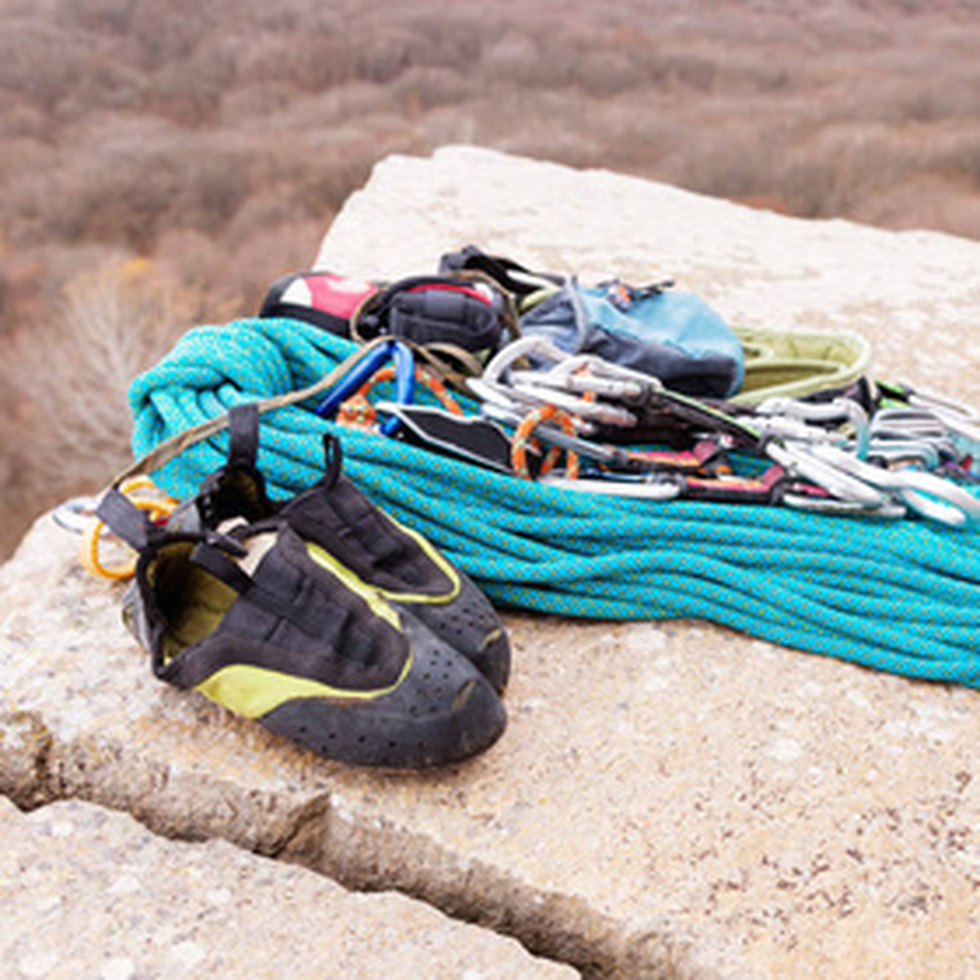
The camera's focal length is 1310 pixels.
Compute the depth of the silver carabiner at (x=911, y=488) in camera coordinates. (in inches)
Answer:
32.1 inches
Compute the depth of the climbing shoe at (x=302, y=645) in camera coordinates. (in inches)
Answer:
25.6 inches
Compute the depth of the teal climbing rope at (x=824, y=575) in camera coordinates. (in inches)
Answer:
31.1 inches
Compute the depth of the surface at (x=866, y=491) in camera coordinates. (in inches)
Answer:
31.5 inches
